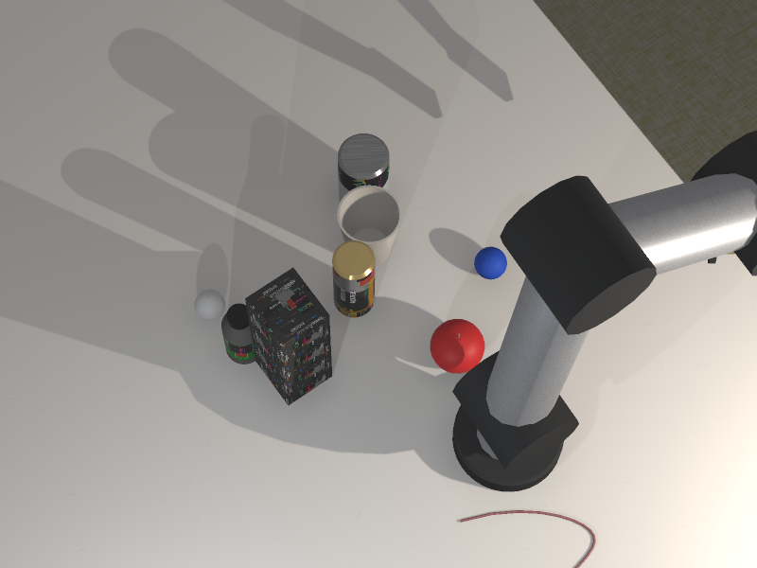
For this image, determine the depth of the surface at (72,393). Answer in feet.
7.0 feet
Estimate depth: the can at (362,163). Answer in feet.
7.0 feet
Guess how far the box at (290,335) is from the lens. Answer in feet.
6.4 feet
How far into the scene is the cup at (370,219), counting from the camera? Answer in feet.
7.2 feet
